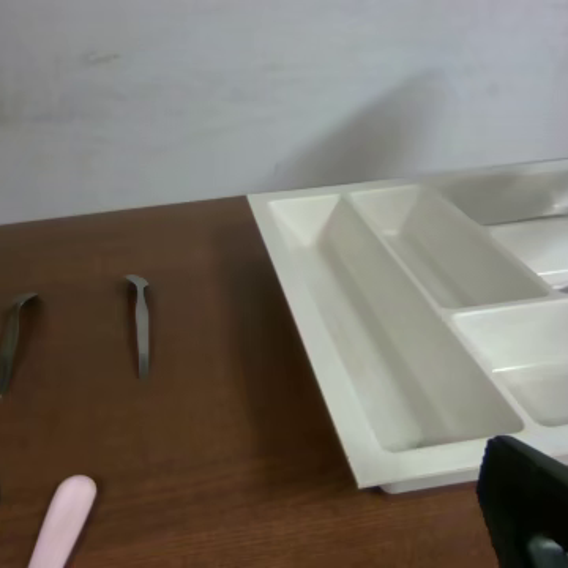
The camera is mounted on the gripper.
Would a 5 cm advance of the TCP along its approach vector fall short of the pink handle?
yes
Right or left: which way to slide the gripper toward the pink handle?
left
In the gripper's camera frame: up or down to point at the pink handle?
down
